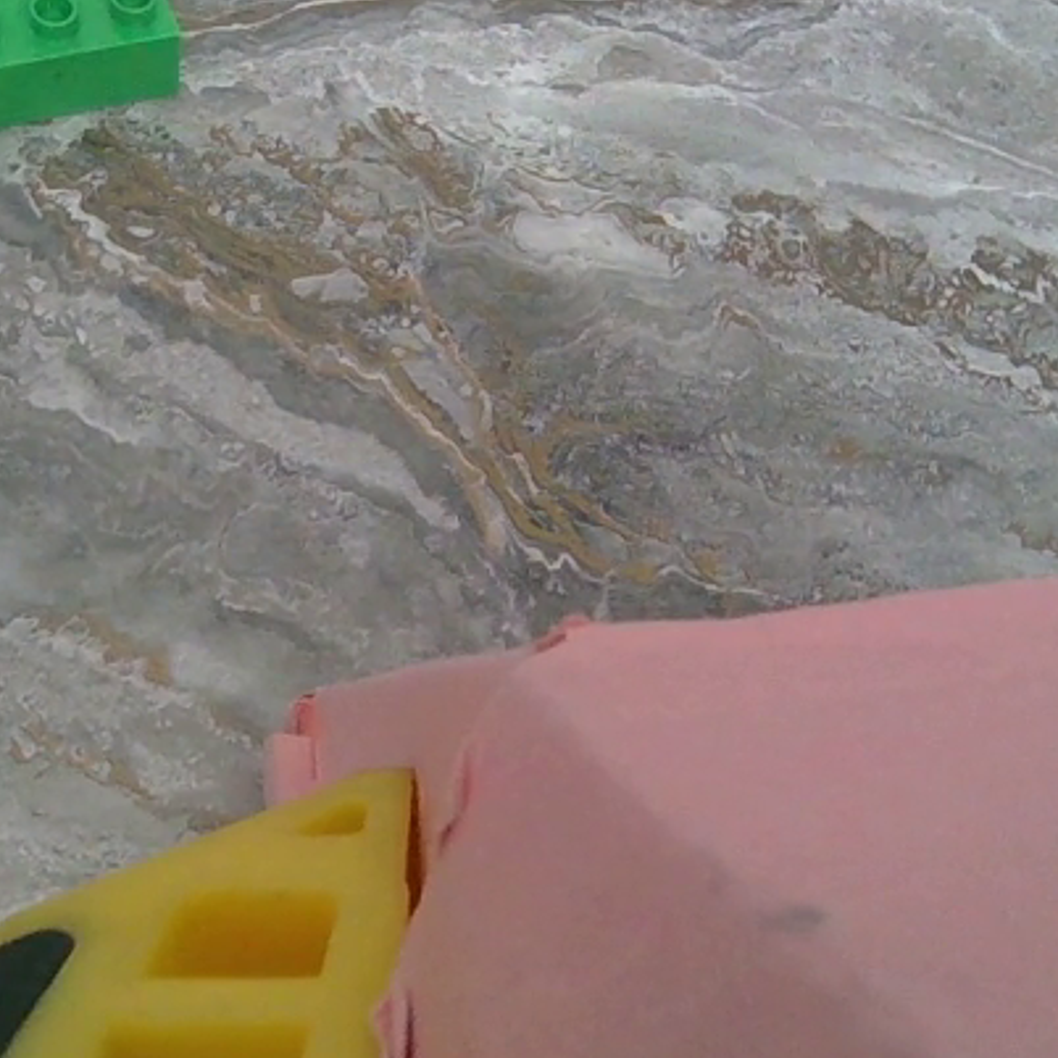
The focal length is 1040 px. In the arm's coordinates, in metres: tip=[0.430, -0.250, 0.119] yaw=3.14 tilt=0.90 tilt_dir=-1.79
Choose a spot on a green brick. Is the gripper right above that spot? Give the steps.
Green brick: pixel (46, 22)
Where the gripper would land: (286, 869)
Gap right in the image ≈ -0.059 m
Gap up in the image ≈ 0.153 m
Image right, in the arm's axes = (cos(yaw), sin(yaw)) = (cos(3.14), sin(3.14)) = (-1.000, 0.002)
Image up, in the arm's axes = (-sin(yaw), cos(yaw)) = (-0.002, -1.000)
Move = gap right × image right + gap up × image up = -0.059 × (-1.000, 0.002) + 0.153 × (-0.002, -1.000) = (0.059, -0.153) m
New position = tip + move = (0.430, -0.250) + (0.059, -0.153) = (0.489, -0.403) m
Length of the move = √(0.059² + (-0.153)²) = 0.164 m
Lined up (within 0.02 m)? 0.164 ≥ 0.02, so no
